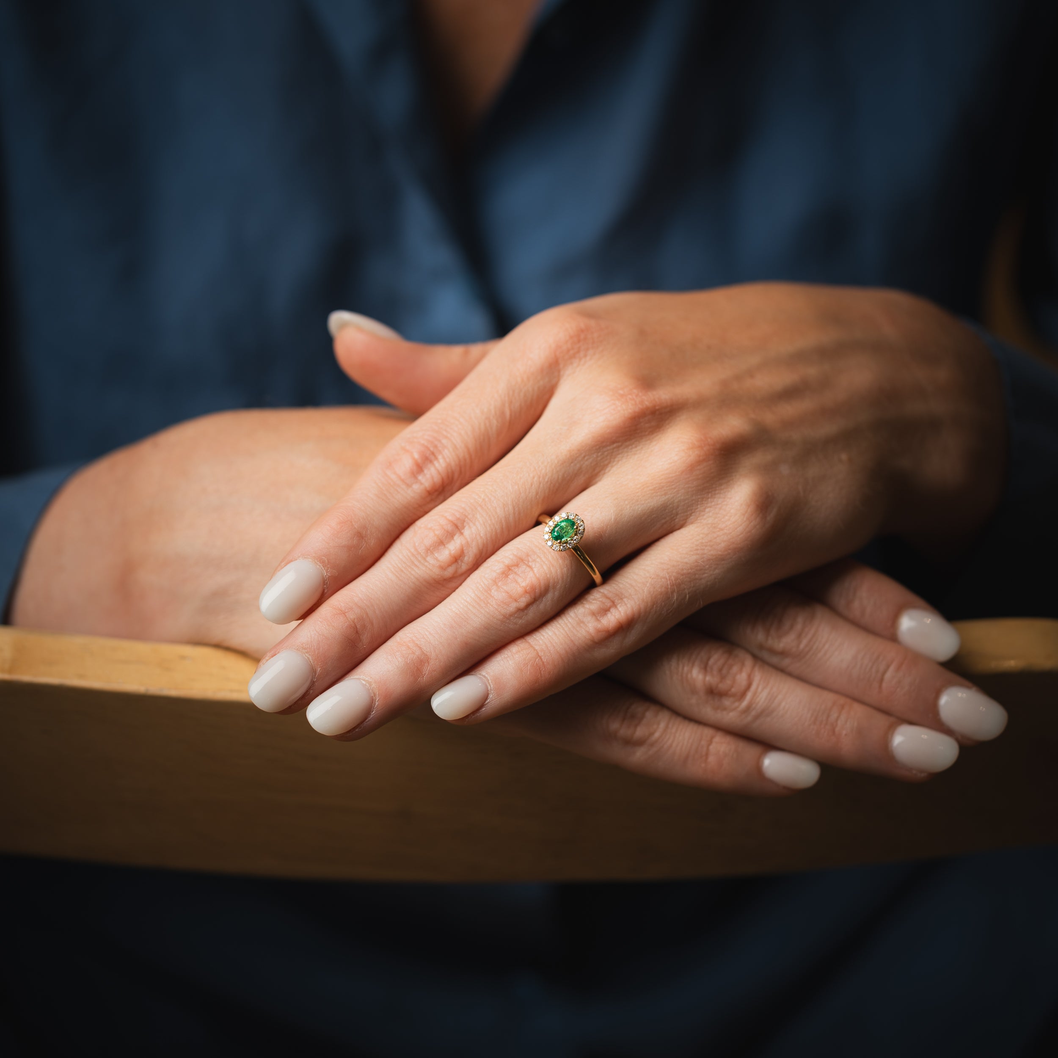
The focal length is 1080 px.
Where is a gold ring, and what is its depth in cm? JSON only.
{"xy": [568, 538], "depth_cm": 22.4}
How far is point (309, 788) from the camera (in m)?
0.221
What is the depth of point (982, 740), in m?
0.230
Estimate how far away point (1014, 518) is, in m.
0.314
